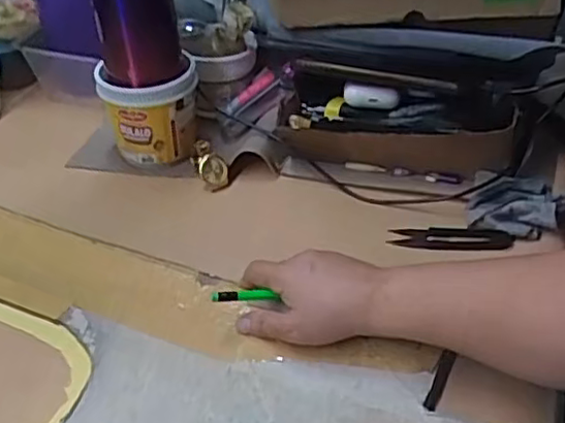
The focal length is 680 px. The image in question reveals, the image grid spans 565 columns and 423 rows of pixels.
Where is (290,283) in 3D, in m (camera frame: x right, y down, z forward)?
(0.006, 0.050, 0.474)

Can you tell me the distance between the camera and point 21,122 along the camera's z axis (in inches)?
29.47

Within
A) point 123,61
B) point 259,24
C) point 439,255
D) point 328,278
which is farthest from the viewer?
point 259,24

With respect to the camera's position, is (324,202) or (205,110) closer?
(324,202)

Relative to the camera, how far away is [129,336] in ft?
1.66

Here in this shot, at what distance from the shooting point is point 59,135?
28.50 inches

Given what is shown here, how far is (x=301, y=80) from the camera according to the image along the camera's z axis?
643 millimetres

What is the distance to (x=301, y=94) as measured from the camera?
66.3cm

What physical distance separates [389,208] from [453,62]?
0.16m

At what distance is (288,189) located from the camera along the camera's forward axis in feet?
2.12

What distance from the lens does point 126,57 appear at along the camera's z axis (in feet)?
2.02

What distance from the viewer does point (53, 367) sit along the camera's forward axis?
491 mm

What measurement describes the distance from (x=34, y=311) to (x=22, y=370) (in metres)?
0.05

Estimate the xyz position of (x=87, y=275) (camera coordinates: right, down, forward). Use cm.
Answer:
(-15.7, 5.2, 55.5)

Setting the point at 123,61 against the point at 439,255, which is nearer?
the point at 439,255

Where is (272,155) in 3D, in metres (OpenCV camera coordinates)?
(-0.010, -0.056, 0.671)

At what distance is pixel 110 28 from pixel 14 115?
0.21m

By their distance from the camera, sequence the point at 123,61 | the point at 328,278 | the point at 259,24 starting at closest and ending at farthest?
the point at 328,278
the point at 123,61
the point at 259,24

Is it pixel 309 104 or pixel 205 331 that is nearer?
pixel 205 331

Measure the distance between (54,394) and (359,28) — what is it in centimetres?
41.8

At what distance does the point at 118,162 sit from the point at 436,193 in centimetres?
31.7

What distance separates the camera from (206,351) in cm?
50.1

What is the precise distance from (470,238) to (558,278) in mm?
183
